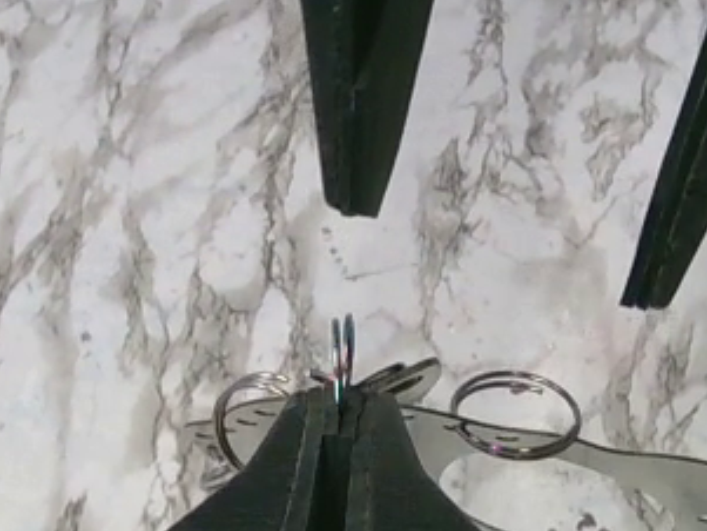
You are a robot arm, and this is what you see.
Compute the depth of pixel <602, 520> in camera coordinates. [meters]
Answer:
0.440 meters
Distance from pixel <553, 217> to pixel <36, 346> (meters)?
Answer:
0.335 meters
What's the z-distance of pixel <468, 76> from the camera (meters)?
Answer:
0.594 meters
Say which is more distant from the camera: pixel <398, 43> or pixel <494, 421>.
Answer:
Pixel <494, 421>
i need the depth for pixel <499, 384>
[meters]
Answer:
0.489 meters
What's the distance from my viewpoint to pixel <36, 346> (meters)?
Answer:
0.597 meters
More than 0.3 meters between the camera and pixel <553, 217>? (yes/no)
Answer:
Yes
